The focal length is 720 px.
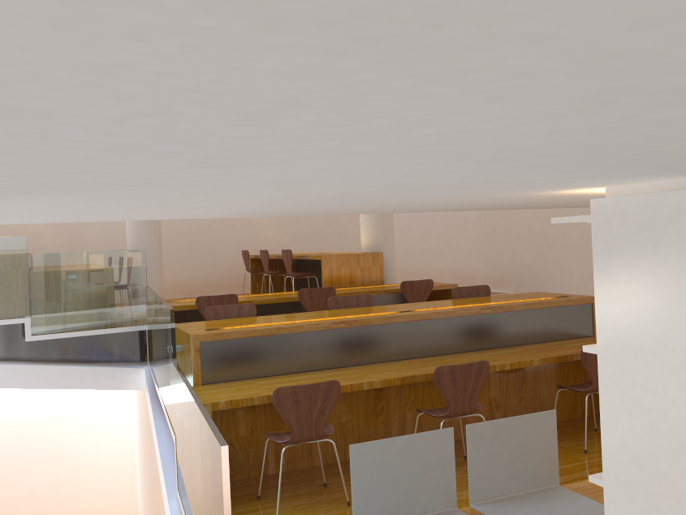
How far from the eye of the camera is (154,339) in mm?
6157

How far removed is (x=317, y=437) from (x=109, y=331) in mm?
3948

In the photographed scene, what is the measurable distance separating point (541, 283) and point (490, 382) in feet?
11.8

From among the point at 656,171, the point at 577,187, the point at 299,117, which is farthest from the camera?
the point at 577,187

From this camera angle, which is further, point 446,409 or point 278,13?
point 446,409

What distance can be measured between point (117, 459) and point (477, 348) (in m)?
7.44

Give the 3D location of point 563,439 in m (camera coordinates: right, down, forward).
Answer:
(1.53, 1.26, 4.97)

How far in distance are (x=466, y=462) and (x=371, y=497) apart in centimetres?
197

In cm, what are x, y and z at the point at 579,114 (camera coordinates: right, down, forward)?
(21, -13, 63)

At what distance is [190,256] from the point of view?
11217mm

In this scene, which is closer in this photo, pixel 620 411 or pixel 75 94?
pixel 75 94

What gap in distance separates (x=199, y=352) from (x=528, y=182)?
11.0 feet

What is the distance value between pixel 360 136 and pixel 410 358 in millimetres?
4412

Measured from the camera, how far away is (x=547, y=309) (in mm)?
5469

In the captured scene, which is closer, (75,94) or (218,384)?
(75,94)

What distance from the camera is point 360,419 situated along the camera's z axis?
483 centimetres

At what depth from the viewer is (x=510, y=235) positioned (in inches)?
356

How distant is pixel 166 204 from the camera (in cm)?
167

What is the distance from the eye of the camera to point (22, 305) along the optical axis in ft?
22.6

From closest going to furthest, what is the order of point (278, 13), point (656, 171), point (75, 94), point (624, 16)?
point (278, 13) < point (624, 16) < point (75, 94) < point (656, 171)

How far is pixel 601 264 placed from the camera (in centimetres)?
173

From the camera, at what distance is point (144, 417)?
30.0 feet

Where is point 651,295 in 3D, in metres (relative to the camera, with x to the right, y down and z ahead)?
(0.69, 0.08, 1.59)
